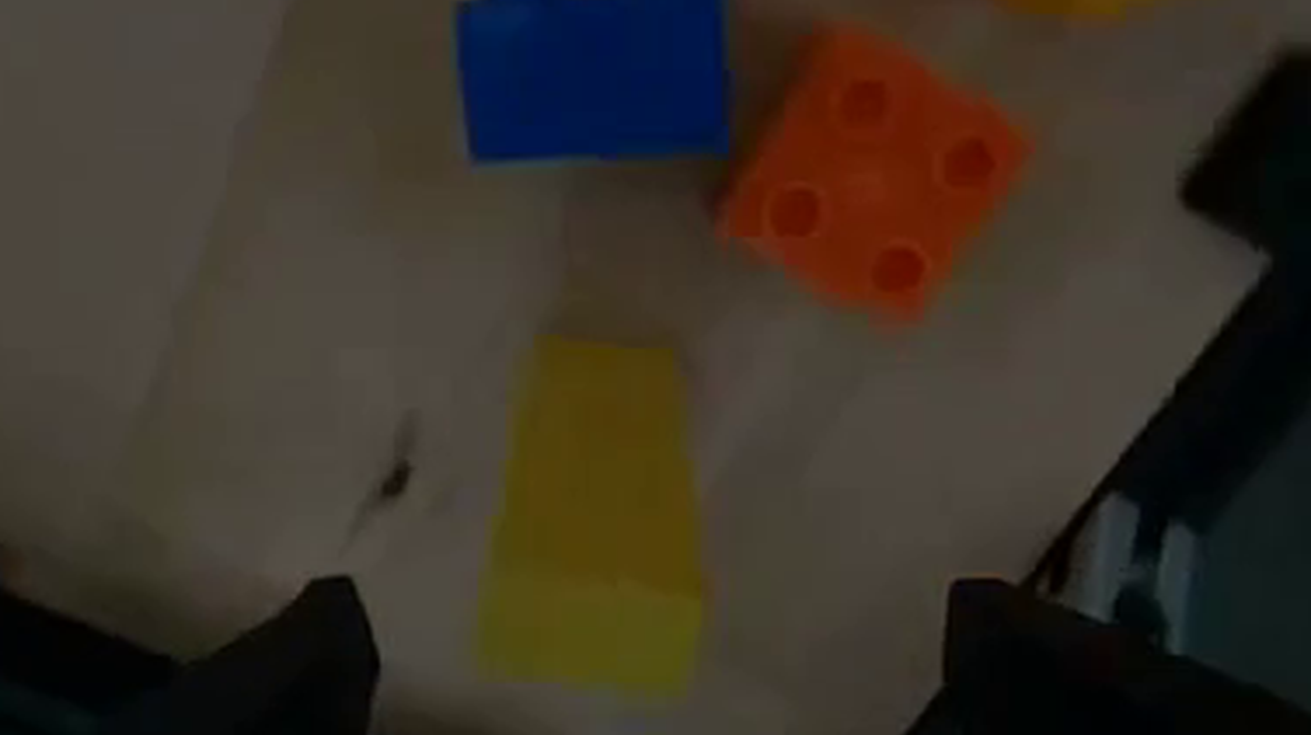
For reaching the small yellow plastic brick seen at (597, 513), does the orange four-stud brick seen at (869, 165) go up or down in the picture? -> down
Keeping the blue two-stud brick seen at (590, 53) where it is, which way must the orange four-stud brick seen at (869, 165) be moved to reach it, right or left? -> left
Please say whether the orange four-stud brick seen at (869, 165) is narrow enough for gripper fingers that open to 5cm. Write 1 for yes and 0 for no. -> 1
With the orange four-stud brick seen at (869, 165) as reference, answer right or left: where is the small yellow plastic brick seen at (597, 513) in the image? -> left
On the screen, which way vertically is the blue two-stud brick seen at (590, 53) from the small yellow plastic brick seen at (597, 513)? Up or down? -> up
